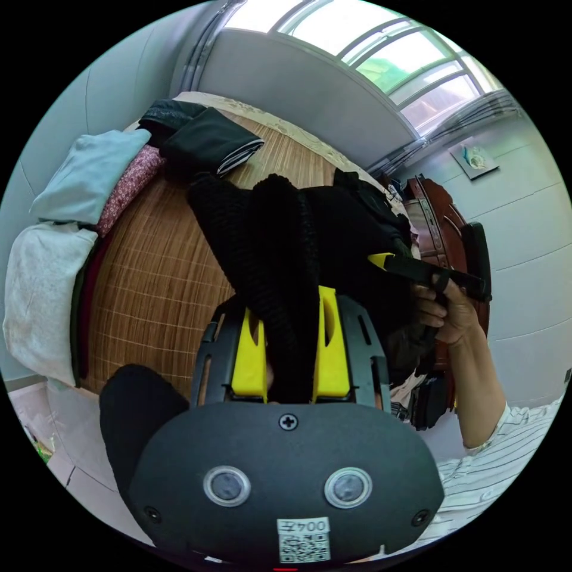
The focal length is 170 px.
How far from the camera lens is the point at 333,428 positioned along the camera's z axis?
0.044 metres

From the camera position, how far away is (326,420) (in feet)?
0.153

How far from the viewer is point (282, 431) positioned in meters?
0.044

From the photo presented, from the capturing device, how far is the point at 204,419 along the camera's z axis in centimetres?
4.4

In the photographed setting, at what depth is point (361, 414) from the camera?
0.047m
